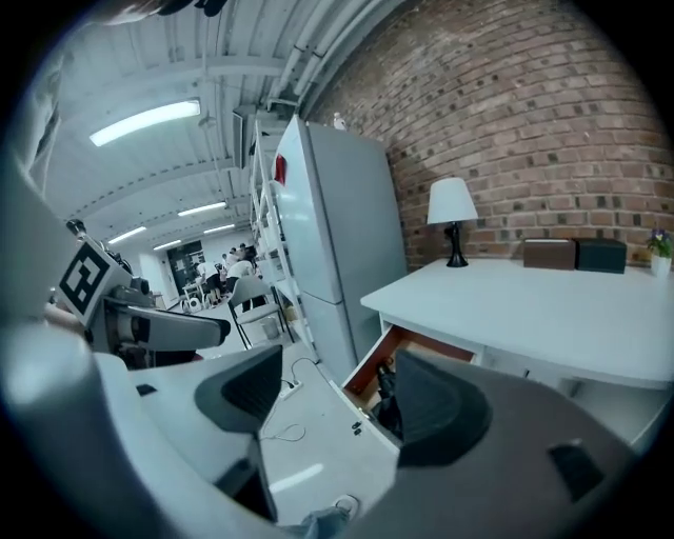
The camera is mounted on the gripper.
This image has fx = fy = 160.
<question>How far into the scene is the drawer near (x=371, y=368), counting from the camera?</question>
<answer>Around 482 millimeters.</answer>
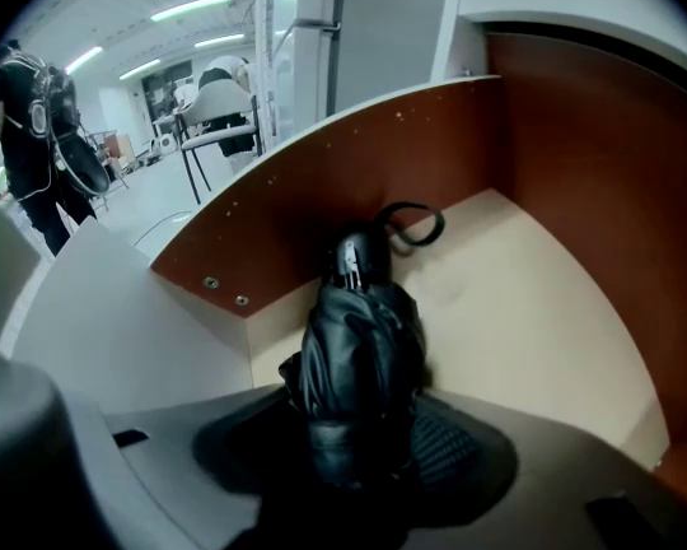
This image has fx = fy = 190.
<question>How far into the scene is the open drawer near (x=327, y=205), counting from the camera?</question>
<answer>Around 111 millimeters.</answer>
